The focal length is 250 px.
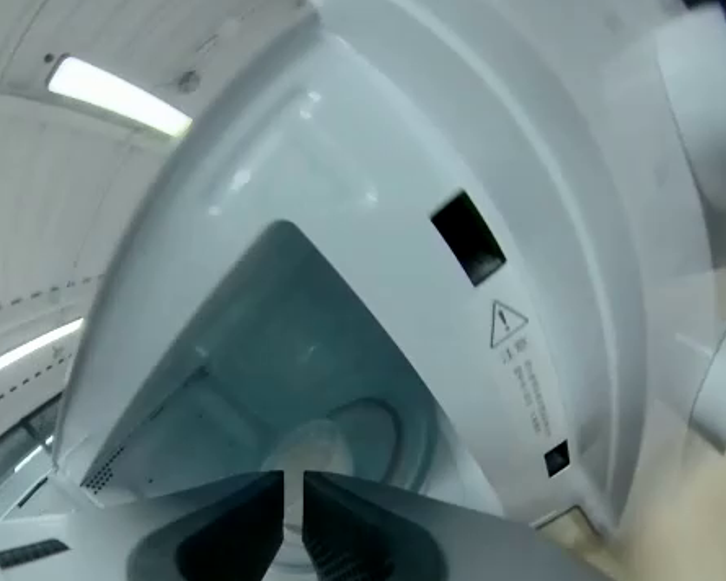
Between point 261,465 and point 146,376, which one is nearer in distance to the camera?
point 146,376

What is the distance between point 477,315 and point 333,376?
11.89 inches

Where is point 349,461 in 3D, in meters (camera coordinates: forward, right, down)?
(0.208, -0.005, 0.165)

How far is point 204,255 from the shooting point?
0.062 meters

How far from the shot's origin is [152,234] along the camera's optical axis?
2.28 inches

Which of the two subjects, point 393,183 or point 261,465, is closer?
point 393,183

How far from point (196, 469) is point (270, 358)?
18.5cm

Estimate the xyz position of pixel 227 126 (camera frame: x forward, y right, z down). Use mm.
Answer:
(56, -32, -45)

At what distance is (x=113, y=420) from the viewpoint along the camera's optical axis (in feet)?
0.223

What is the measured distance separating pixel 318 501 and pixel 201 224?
10.5 cm

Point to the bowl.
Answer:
(325, 449)

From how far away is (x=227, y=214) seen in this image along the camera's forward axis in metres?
0.061

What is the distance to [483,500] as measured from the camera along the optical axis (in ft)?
0.366

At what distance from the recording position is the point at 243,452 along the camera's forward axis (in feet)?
0.935

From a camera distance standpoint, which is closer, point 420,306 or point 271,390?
point 420,306

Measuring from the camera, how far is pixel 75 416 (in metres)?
0.065

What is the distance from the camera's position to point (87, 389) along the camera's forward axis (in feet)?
0.207
